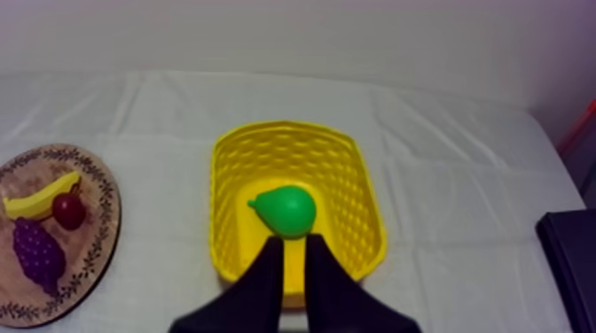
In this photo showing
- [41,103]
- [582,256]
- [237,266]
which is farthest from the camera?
[41,103]

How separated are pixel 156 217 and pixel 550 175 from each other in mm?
725

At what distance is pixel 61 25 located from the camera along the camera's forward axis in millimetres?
519

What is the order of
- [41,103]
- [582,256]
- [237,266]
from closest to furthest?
[237,266] → [582,256] → [41,103]

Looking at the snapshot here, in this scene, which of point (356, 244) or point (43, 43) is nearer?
point (356, 244)

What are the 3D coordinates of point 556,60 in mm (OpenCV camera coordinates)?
(576, -248, 616)

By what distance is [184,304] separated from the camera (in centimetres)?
36.1

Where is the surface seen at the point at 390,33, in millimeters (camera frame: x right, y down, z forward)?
(154, -249, 590)

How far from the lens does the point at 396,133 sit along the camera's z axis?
0.59 metres

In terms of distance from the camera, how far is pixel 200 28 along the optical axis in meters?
0.57

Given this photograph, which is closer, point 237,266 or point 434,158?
point 237,266

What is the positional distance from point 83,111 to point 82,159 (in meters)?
0.13

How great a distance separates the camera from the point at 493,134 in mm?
632

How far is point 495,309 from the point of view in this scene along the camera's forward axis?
1.320 ft

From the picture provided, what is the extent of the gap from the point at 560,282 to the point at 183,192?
0.60 m

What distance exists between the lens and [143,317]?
13.38 inches

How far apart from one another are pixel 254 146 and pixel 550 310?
20.10 inches

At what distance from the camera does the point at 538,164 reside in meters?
0.60

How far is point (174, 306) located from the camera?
35.6 centimetres

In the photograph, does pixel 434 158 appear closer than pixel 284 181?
No

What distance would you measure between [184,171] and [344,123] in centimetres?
27.6

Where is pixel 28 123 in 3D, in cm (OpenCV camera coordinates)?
(-52.2, -8.3, 48.7)

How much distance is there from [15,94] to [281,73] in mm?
583
